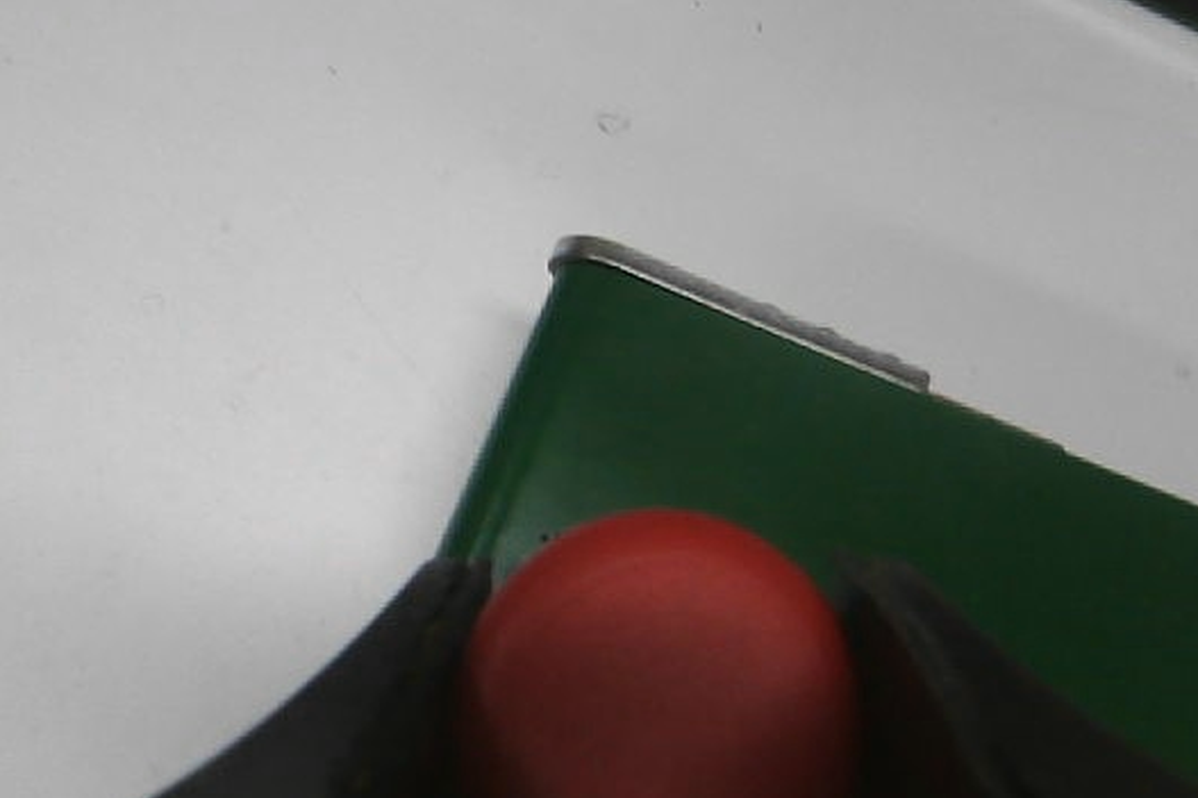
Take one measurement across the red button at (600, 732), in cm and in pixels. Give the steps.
True size ≈ 3.6 cm
Edge pixels: (458, 732), (853, 732)
Apparent size = 853 - 458 = 395 px
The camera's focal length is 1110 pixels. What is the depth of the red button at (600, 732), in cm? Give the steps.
Distance = focal length * true size / apparent size = 1110 * 3.6 / 395 = 10.1 cm
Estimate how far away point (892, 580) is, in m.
0.112
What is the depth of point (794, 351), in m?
0.225
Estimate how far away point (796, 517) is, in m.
0.216
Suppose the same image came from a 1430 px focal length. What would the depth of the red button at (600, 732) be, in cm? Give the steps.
Distance = focal length * true size / apparent size = 1430 * 3.6 / 395 = 13.0 cm
